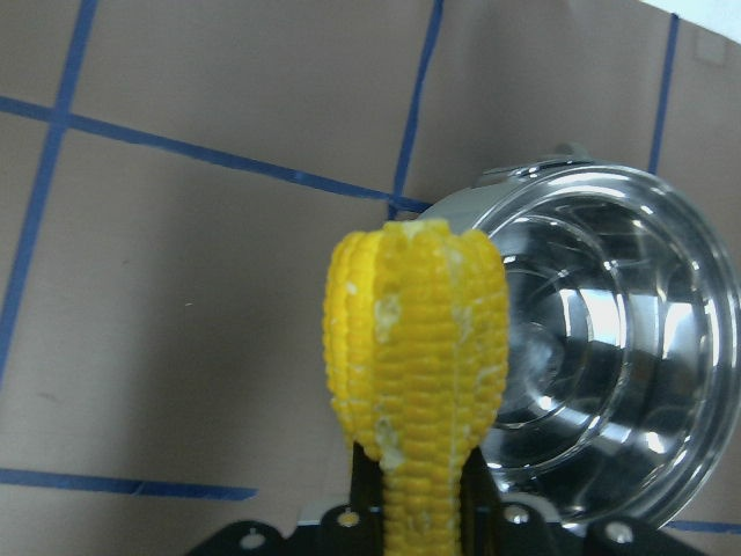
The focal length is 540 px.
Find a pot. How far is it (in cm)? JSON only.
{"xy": [625, 348], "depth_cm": 39.7}
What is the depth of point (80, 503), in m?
0.364
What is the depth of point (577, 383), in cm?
41.5
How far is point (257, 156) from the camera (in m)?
0.397
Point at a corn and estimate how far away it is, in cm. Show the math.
Position in the image: (417, 359)
Edge pixels: (328, 388), (504, 388)
Span in pixels = 504 − 328 = 176 px
Physical span ≈ 5.1 cm
Depth = focal length × physical span / span in pixels = 540 × 5.1 / 176 = 15.6 cm
